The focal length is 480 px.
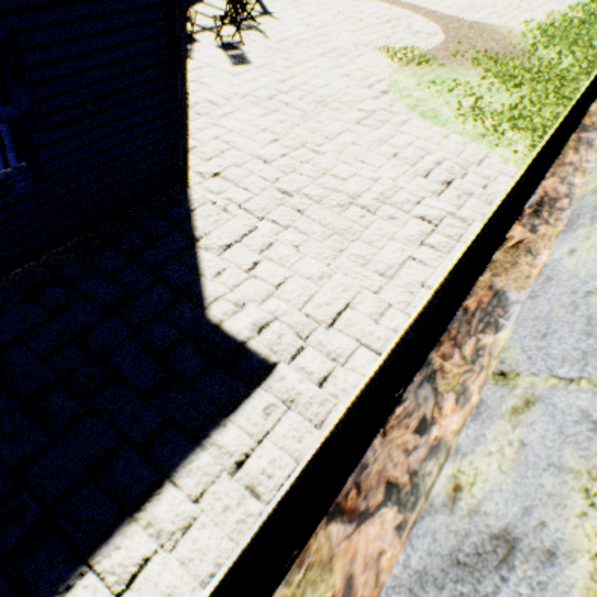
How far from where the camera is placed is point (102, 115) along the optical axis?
5.25 m

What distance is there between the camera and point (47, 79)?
14.7 ft

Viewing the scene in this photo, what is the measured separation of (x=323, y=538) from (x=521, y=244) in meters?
1.14

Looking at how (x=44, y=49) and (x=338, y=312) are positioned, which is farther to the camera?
(x=338, y=312)

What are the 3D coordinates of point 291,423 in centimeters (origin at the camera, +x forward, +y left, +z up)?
(470, 8, -114)

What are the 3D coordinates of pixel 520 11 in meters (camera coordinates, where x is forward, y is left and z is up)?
(17.25, -8.24, 10.73)

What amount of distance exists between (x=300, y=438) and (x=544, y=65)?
1325 cm

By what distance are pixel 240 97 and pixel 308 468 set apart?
31.2 feet

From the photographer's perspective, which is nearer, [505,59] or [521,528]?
[521,528]

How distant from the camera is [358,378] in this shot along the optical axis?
16.9ft

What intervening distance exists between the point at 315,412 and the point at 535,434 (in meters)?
4.12

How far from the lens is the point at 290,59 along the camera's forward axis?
11019 millimetres

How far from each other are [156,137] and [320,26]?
9.31m

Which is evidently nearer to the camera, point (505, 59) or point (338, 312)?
point (338, 312)

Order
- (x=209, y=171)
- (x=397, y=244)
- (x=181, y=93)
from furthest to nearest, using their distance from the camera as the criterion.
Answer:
(x=209, y=171)
(x=397, y=244)
(x=181, y=93)

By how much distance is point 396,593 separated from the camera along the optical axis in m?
0.66

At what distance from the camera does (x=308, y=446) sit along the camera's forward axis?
180 inches

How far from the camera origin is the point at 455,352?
1246 millimetres

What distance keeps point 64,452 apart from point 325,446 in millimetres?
3984

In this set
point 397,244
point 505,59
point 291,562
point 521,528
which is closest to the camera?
point 521,528

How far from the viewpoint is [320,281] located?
19.8 feet

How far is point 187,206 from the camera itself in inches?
263

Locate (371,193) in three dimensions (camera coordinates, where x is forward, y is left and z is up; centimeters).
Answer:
(754, -115, 169)
